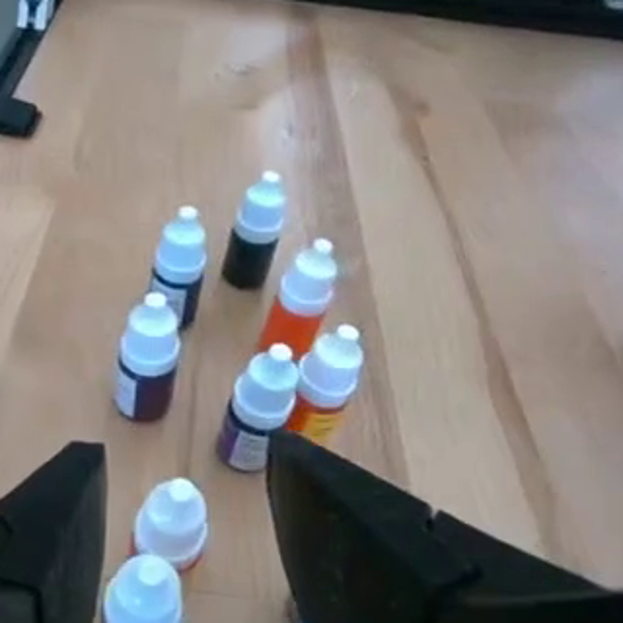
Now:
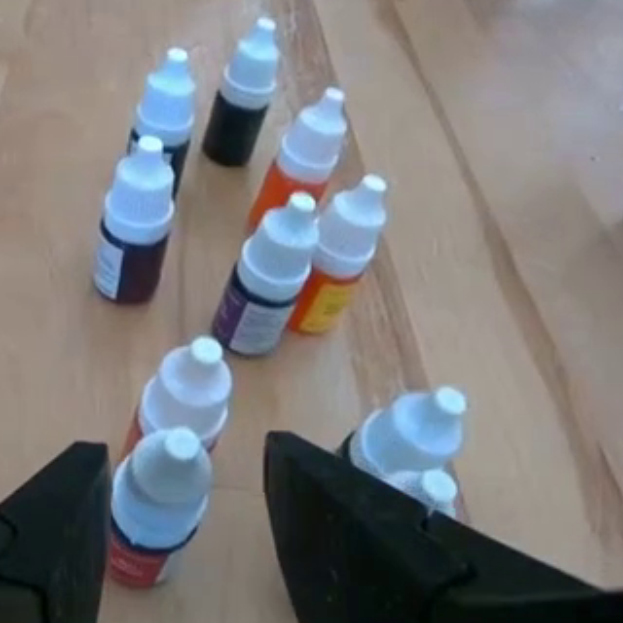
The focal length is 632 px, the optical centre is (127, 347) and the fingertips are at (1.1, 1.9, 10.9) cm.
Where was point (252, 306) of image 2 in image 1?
[244, 434]
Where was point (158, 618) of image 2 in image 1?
out of view
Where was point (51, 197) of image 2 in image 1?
[85, 321]
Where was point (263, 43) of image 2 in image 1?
[270, 192]
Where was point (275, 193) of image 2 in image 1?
[278, 323]
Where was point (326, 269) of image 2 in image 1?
[312, 401]
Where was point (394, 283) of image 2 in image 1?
[389, 401]
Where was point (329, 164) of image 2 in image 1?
[325, 300]
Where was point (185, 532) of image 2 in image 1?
out of view
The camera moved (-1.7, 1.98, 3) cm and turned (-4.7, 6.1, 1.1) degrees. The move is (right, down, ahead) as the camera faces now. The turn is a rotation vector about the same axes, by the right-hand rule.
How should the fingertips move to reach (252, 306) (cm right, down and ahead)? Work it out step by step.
In image 1: (244, 434)
Lens distortion: small
Without the rotation = (244, 434) rotated by (4.7, -6.1, -1.1) degrees = (176, 379)
Parallax in x = 176 - 252 = -76 px
Pixels from centre = 176 - 127 = 49 px
Depth = (focal length * move right - pixels from centre * move ahead) / parallax = (632 * (-1.7) - 49 * 3) / (-76) = (-1074.4 - 147) / (-76) = -1221.4 / (-76) = 16.1 cm
Right of the camera = (x - centre x) * depth / focal length = (252 - 127) * 16.1 / 632 = 3.2 cm
Down from the camera = (y - centre y) * depth / focal length = (306 - 347) * 16.1 / 632 = -1.0 cm
Offset = (right, down, depth) - fingertips = (3.2, -1.0, 16.1) - (1.1, 1.9, 10.9) = (2.1, -2.9, 5.2) cm
If I closed now, would that point be between the fingertips? no
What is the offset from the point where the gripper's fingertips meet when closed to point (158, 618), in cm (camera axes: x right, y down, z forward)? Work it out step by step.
In image 1: out of view, so can't triangulate
Depth ~ 13.2 cm
Right of the camera = (x - centre x) * depth / focal length = (158 - 127) * 13.2 / 632 = 0.6 cm
Down from the camera = (y - centre y) * depth / focal length = (618 - 347) * 13.2 / 632 = 5.7 cm
Offset = (right, down, depth) - fingertips = (0.6, 5.7, 13.2) - (1.1, 1.9, 10.9) = (-0.5, 3.8, 2.3) cm
If I closed now, would that point be between the fingertips? no
